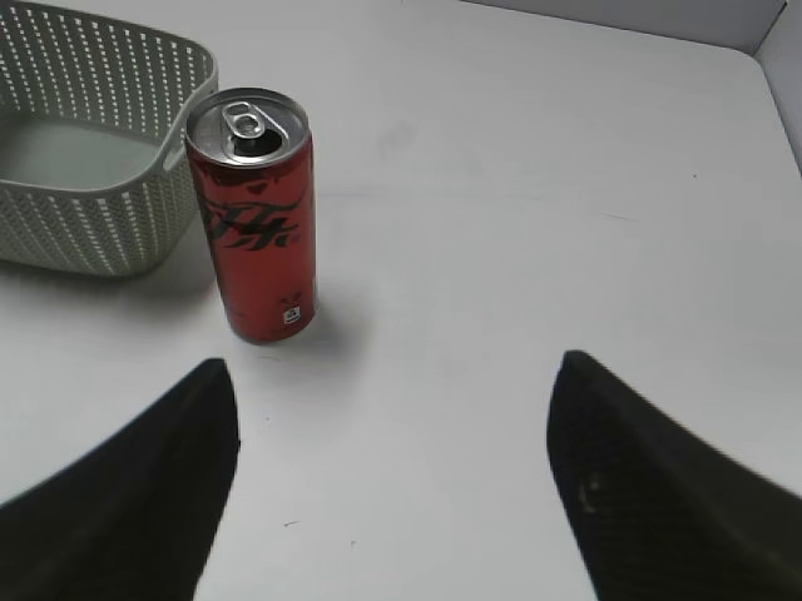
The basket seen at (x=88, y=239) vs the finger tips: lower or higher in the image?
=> Higher
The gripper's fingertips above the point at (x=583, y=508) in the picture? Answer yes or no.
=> Yes
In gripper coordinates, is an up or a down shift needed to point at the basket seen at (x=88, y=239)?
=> down
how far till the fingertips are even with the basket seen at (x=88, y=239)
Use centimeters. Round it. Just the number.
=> 22
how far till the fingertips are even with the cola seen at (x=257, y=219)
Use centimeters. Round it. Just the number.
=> 16
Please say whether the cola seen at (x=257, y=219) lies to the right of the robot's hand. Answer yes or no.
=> No
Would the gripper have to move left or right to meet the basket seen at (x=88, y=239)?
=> left
